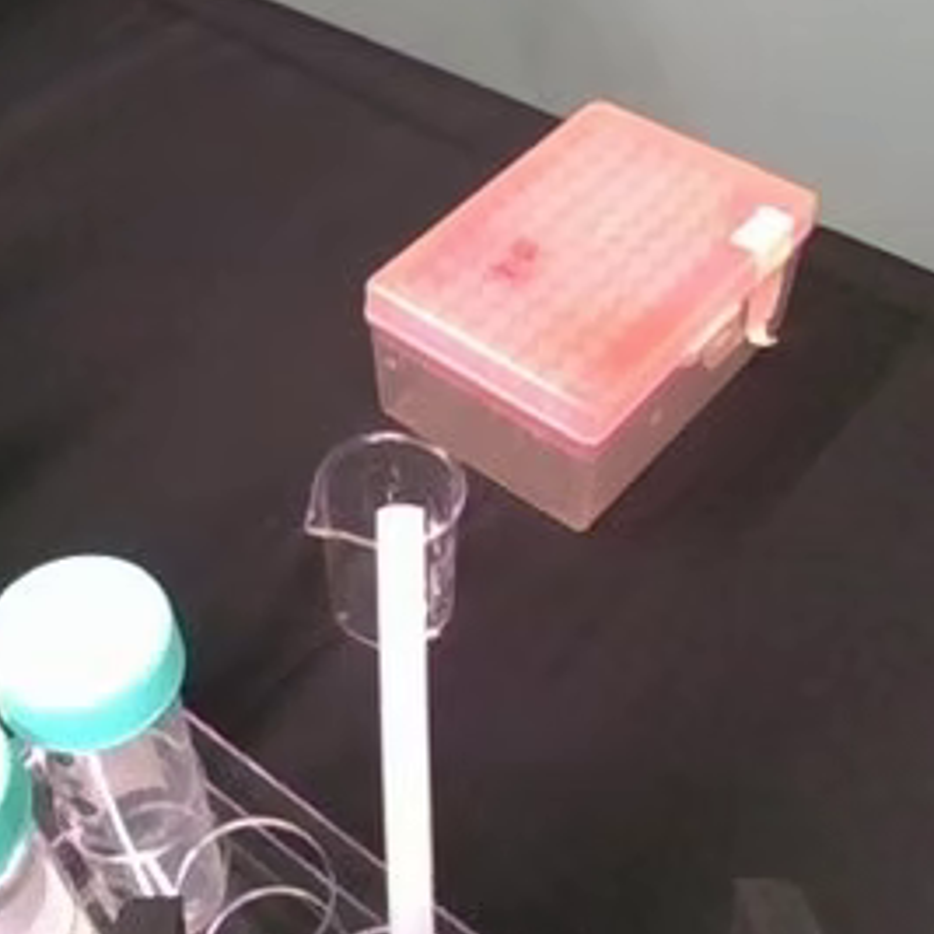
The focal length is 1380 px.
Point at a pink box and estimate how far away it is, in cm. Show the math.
Position in the image: (603, 285)
Opposite edges: (483, 186), (701, 404)
Apparent span = √((701 − 483)² + (404 − 186)²) = 308 px
Physical span ≈ 9.3 cm
Distance from the camera = focal length × physical span / apparent span = 1380 × 9.3 / 308 = 41.7 cm
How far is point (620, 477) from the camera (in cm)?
40.0
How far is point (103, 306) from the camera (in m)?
0.478
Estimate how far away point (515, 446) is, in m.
0.395
